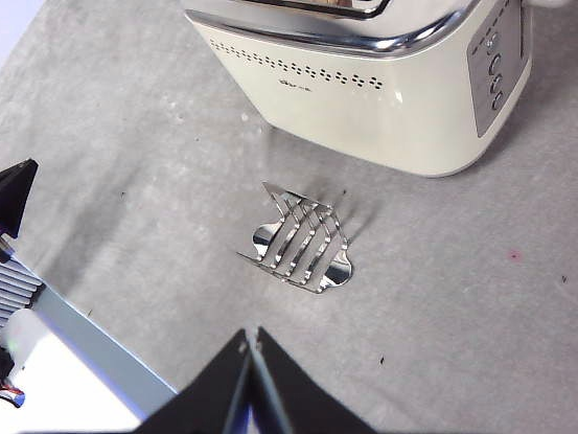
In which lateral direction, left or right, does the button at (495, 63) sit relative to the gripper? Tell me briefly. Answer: Going by the photo, right.
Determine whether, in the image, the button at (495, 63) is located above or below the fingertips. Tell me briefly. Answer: In the image, the button at (495, 63) is above the fingertips.
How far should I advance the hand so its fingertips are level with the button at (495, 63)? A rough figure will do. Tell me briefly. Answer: Something like 241 millimeters.
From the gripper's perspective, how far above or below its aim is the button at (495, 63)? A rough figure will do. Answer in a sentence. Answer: Nudge it 74 millimeters up.
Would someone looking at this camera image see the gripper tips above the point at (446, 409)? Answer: Yes.
